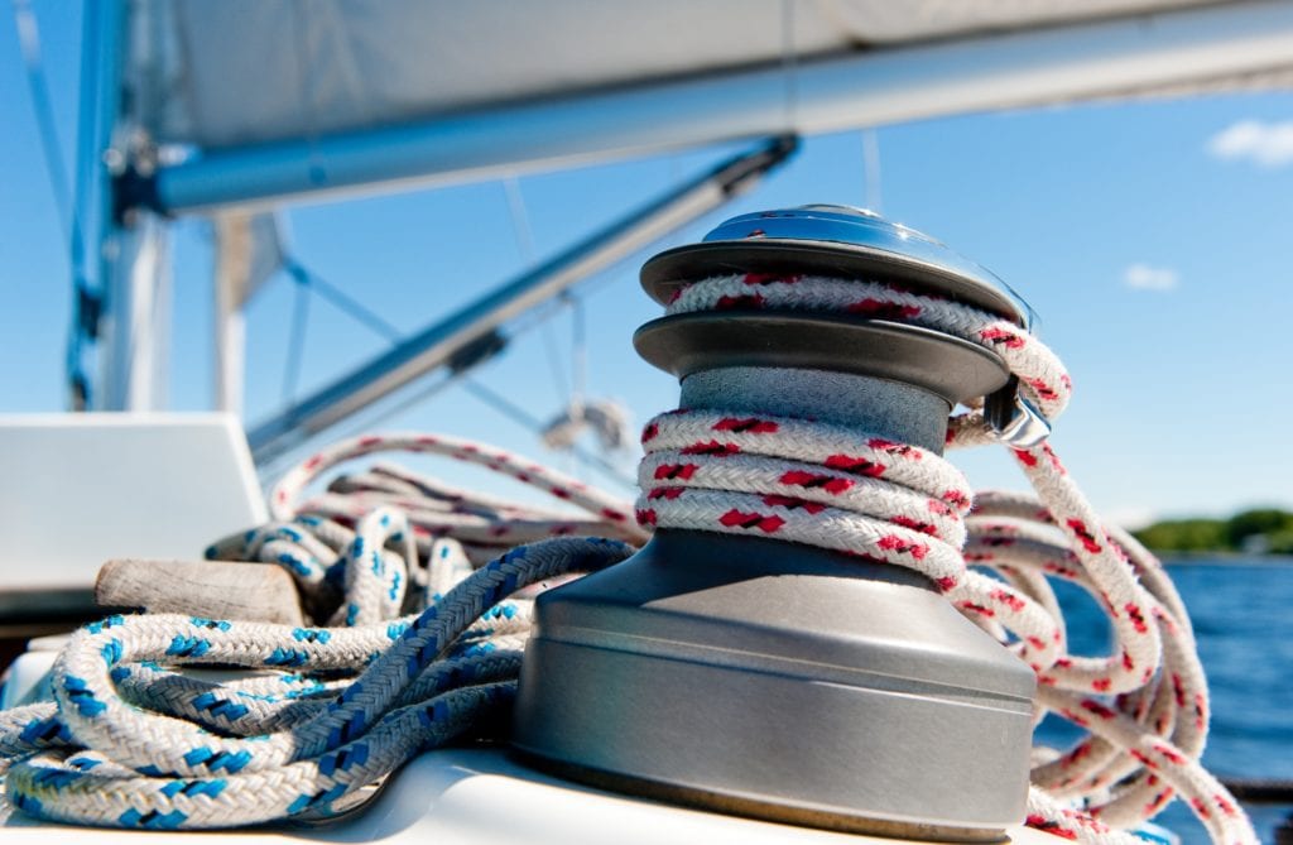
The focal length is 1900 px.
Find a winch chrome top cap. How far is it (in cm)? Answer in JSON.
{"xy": [831, 257], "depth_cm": 56.2}
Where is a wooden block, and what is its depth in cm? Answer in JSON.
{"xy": [201, 589], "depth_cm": 70.9}
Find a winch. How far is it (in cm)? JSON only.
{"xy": [777, 610], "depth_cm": 53.8}
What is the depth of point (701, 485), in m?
0.58
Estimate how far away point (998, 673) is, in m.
0.55
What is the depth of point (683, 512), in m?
0.58
